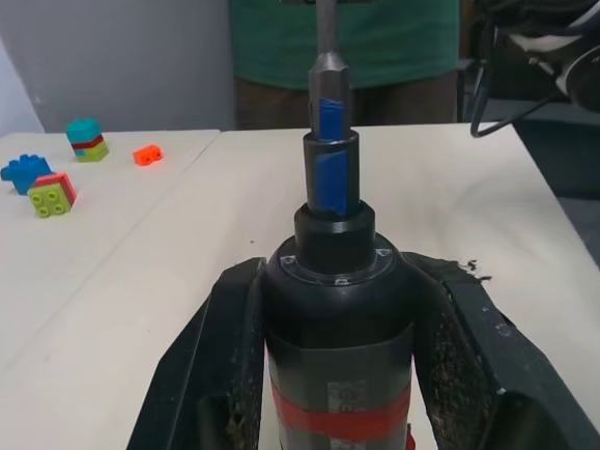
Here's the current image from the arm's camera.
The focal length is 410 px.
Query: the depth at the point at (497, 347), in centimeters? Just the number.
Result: 6.1
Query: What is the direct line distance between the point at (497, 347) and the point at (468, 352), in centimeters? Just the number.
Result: 0.4
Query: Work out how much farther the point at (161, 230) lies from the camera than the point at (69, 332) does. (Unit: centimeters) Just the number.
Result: 10.6
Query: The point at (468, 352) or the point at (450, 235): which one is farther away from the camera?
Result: point at (450, 235)
